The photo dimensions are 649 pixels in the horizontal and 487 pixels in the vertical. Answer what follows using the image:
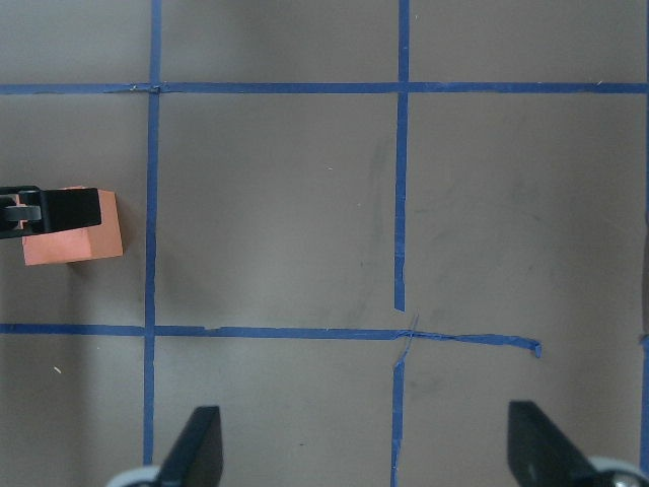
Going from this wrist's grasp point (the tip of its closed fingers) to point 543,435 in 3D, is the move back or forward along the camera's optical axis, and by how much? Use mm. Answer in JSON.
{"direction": "back", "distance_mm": 38}

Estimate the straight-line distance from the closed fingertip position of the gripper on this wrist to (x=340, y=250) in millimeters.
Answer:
298

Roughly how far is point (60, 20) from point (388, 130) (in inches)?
13.41

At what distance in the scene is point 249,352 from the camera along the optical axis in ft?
1.505

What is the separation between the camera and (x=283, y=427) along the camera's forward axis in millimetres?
459

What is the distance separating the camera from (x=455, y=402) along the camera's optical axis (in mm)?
452

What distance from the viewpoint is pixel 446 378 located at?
0.452 meters

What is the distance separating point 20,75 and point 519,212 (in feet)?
1.657

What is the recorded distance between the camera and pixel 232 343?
459 millimetres

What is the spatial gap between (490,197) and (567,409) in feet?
0.707

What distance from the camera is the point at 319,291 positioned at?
1.494 ft

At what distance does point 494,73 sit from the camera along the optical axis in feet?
1.459

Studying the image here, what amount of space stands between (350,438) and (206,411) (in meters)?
0.349

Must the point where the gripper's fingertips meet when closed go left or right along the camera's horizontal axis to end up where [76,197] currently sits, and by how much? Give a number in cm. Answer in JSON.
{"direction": "left", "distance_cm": 19.6}

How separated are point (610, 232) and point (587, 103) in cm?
12.3

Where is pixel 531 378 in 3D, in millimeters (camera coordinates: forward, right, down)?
(449, 197, 128)

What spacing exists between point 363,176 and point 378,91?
0.081 meters

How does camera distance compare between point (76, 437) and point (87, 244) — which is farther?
point (76, 437)

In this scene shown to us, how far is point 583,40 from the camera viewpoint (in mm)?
441

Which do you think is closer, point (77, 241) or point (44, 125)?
point (77, 241)

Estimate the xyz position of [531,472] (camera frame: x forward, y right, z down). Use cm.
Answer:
(12.9, 5.7, 6.2)

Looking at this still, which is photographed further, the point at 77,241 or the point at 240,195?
the point at 240,195

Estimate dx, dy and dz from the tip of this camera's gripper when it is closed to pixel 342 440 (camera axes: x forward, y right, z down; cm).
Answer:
(29.6, 0.4, 13.2)

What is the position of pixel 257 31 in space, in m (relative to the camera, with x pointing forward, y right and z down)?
(0.453, -0.066, -0.205)

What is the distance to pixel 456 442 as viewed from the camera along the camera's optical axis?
1.484ft
